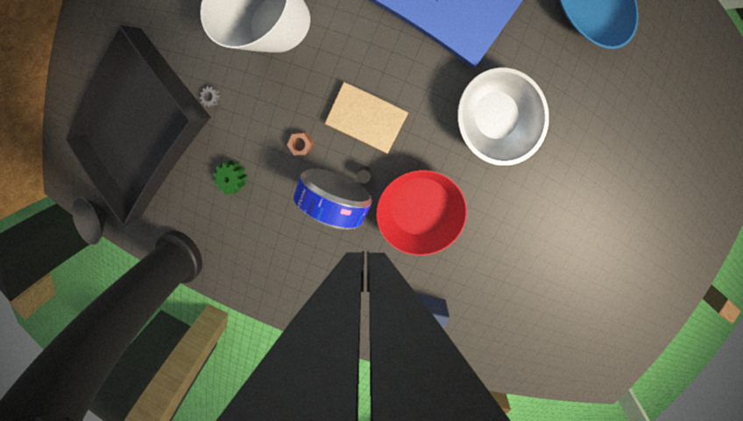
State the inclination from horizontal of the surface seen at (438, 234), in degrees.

59

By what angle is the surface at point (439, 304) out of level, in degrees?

90

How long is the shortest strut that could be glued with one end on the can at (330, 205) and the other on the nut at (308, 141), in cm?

2.1

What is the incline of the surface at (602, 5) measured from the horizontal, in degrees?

0

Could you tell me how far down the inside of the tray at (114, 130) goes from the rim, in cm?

4.4

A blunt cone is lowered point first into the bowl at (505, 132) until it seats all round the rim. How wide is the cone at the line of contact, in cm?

10.1

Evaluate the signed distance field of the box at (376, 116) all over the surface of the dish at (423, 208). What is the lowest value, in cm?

3.3

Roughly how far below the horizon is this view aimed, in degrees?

69

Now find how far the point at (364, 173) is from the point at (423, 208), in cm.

8.8

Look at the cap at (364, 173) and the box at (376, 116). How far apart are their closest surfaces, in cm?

2.7

